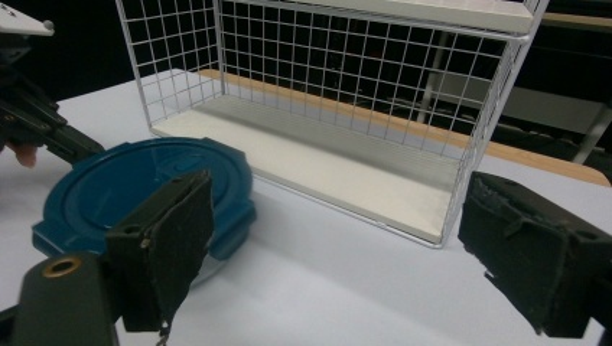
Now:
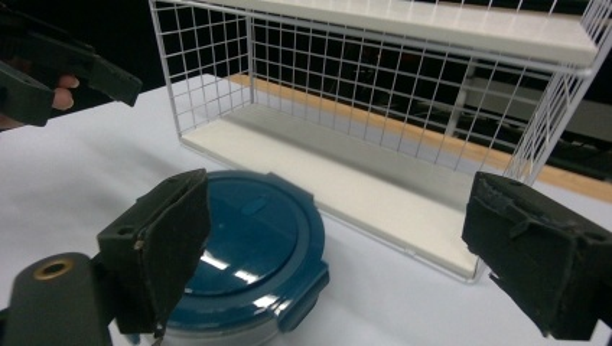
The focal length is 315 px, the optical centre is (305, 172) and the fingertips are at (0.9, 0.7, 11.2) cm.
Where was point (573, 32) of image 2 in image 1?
[518, 8]
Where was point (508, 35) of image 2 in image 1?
[465, 9]
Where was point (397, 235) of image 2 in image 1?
[370, 209]
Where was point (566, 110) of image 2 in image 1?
[510, 76]
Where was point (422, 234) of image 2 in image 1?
[392, 206]
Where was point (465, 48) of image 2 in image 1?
[428, 22]
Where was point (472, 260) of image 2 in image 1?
[438, 226]
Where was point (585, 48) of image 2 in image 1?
[525, 17]
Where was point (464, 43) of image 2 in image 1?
[424, 17]
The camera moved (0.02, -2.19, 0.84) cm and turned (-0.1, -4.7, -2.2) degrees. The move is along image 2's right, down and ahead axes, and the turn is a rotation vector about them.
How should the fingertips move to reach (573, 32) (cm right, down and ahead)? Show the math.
In image 1: (518, 8)
Lens distortion: small
Corrected for the turn = (518, 8) rotated by (0.1, 4.7, 2.2) degrees = (565, 6)
Shift in y = 6 - 32 = -26 px
Pixels from centre = 6 - 172 = -166 px
Depth = (focal length · move down - pixels from centre · move ahead) / shift = (315 · (-2.19) - (-166) · 0.84) / (-26) = (-689.85 - (-139.44)) / (-26) = -550.41 / (-26) = 21.2 cm
Right of the camera ≈ 18.2 cm
Down from the camera ≈ -9.5 cm
From the fingertips = (right, down, depth) - fingertips = (18.2, -9.5, 21.2) - (0.9, 0.7, 11.2) = (17.3, -10.2, 10.0) cm
Between the fingers? no
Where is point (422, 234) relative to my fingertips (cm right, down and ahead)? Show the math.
In image 1: (392, 206)
Lens distortion: small
Corrected for the turn = (392, 206) rotated by (0.1, 4.7, 2.2) degrees = (419, 210)
Shift in y = 210 - 234 = -24 px
Pixels from centre = 210 - 172 = 38 px
Depth = (focal length · move down - pixels from centre · move ahead) / shift = (315 · (-2.19) - 38 · 0.84) / (-24) = (-689.85 - 31.92) / (-24) = -721.77 / (-24) = 30.1 cm
Right of the camera = (x - centre x) · depth / focal length = (422 - 305) · 30.1 / 315 = 11.2 cm
Down from the camera = (y - centre y) · depth / focal length = (234 - 172) · 30.1 / 315 = 5.9 cm
From the fingertips = (right, down, depth) - fingertips = (11.2, 5.9, 30.1) - (0.9, 0.7, 11.2) = (10.3, 5.2, 18.9) cm
Between the fingers? no
